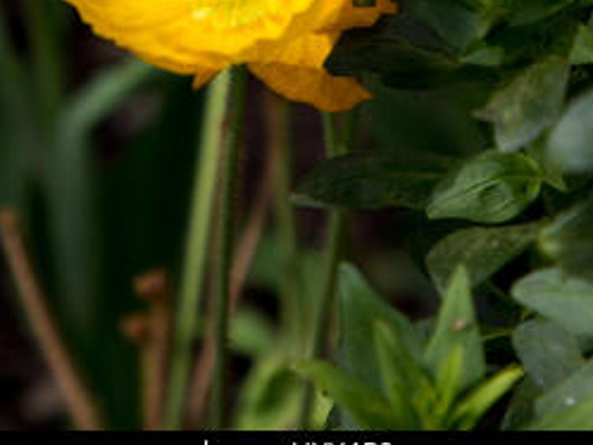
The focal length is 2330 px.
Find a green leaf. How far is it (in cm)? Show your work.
Pixel: (370, 182)
Opposite edges: (296, 189), (444, 174)
Size in pixels = sqrt((444 - 296)**2 + (189 - 174)**2) = 149 px
Physical size ~ 3.3 cm
Depth = focal length * physical size / size in pixels = 2330 * 3.3 / 149 = 51.6 cm
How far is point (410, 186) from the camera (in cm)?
52.1
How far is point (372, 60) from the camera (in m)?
0.504
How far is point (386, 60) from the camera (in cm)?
50.5
